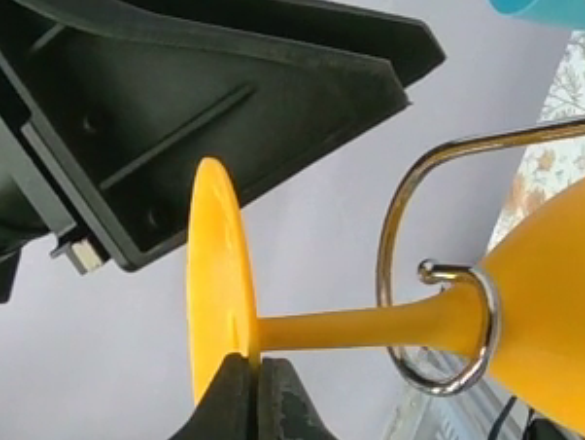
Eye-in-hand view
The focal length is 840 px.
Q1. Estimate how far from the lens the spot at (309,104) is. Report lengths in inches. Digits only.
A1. 8.1

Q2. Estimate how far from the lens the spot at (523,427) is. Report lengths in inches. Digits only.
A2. 26.8

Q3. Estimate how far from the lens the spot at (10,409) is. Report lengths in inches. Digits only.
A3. 31.0

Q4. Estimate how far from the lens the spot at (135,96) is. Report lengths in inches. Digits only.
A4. 8.6

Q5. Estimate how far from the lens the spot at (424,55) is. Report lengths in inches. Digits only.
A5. 9.0

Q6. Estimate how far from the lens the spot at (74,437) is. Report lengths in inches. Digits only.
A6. 32.2

